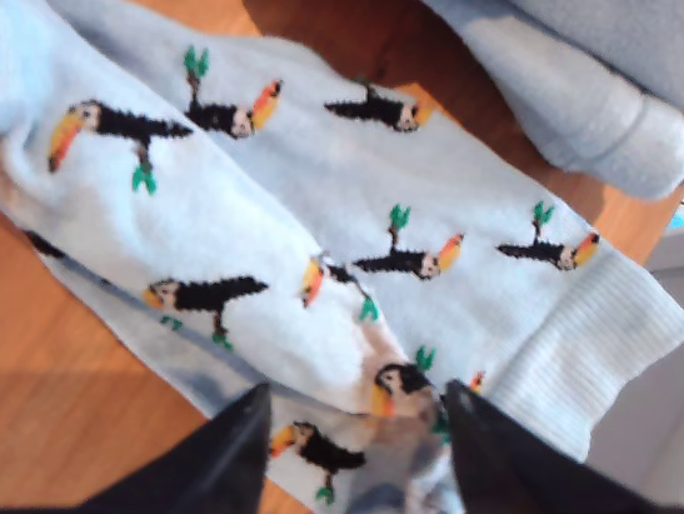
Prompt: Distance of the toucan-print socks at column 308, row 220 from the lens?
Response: Approx. 14 cm.

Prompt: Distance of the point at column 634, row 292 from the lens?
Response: Approx. 17 cm.

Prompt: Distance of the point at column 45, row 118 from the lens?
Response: Approx. 11 cm.

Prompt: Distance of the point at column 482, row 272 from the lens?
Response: Approx. 16 cm.

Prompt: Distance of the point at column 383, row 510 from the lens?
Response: Approx. 14 cm.

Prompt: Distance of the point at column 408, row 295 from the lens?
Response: Approx. 15 cm.

